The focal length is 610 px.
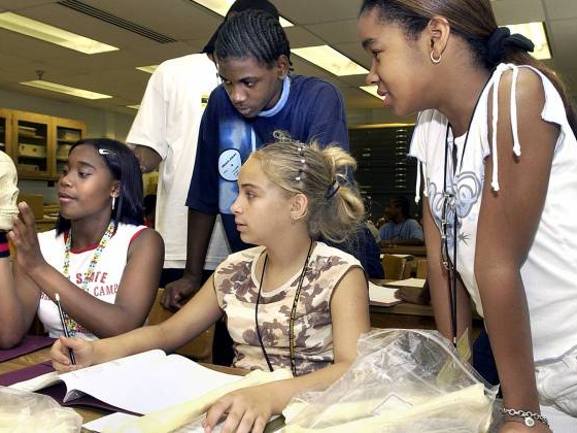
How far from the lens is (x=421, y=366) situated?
823 millimetres

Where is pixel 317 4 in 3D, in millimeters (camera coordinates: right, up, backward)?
(209, 1506, -4368)

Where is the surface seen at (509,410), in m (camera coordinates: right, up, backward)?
(0.29, -0.25, -0.80)

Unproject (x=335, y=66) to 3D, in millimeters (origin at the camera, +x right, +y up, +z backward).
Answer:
(507, 1620, -6634)

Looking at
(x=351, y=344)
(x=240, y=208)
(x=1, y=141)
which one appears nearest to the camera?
(x=351, y=344)

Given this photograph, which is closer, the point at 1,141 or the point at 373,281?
the point at 373,281

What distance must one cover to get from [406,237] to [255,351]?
208 inches

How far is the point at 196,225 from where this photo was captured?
1816 mm

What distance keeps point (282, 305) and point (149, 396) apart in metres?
0.46

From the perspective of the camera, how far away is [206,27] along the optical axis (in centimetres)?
494

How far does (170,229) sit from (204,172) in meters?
0.46

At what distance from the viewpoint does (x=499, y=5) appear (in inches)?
170

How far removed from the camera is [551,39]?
524 cm

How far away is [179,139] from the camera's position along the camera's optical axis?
2.15m

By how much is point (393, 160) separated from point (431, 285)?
8.00 metres

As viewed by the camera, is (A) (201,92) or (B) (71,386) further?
(A) (201,92)

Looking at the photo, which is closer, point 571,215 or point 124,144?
point 571,215

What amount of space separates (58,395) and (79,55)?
18.1 ft

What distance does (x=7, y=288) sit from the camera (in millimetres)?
1559

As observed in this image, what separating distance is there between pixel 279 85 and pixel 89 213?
0.67 meters

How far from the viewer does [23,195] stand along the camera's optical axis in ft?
24.7

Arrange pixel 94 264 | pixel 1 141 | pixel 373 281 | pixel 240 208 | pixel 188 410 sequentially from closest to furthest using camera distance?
pixel 188 410 < pixel 240 208 < pixel 94 264 < pixel 373 281 < pixel 1 141

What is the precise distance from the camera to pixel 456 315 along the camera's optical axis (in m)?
1.10
